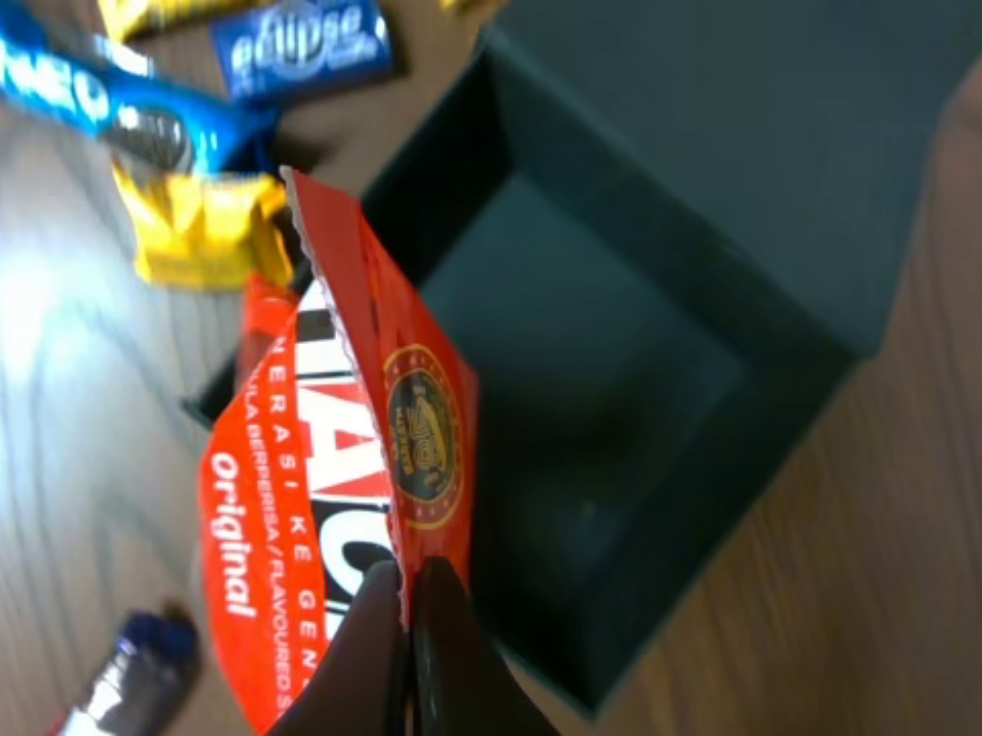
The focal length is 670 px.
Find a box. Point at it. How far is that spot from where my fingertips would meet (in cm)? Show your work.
Where the fingertips would meet: pixel (405, 609), depth ≈ 9.5 cm
Box: pixel (643, 201), depth ≈ 27.2 cm
Forward = object depth - fingertip depth = 27.2 - 9.5 = 17.7 cm
Right of the fingertips ≈ 9.7 cm
Down from the fingertips ≈ -10.2 cm
Total distance = sqrt(forward^2 + right^2 + down^2) = sqrt(17.7^2 + 9.7^2 + (-10.2)^2) = 22.6 cm
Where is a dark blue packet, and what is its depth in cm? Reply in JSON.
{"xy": [297, 48], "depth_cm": 31.0}
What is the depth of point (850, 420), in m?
0.345
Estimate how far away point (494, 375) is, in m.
0.330
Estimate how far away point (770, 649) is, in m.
0.341
